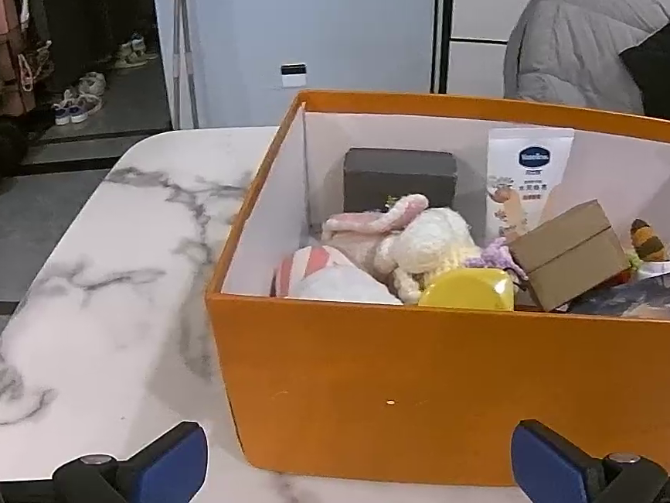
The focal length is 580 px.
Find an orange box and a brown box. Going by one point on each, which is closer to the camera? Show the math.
Orange box: pixel (407, 394), depth: about 22.4 cm
Brown box: pixel (575, 251), depth: about 30.1 cm
Depths: 22.4 < 30.1
Closer to the camera: orange box
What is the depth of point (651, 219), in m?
0.396
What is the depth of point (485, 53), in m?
1.818
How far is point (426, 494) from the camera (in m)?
0.269
